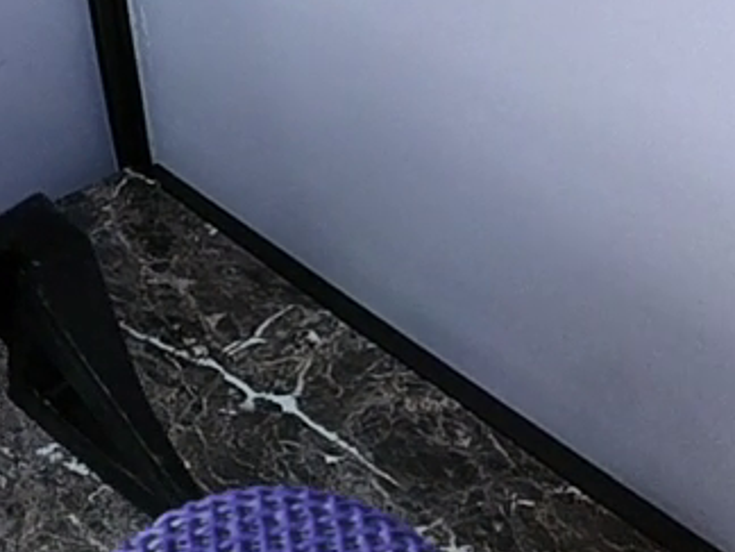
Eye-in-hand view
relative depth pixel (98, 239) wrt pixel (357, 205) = 9.3 cm
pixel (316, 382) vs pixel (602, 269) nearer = pixel (602, 269)
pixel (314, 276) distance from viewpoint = 66.8 cm
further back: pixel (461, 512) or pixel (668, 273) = pixel (461, 512)
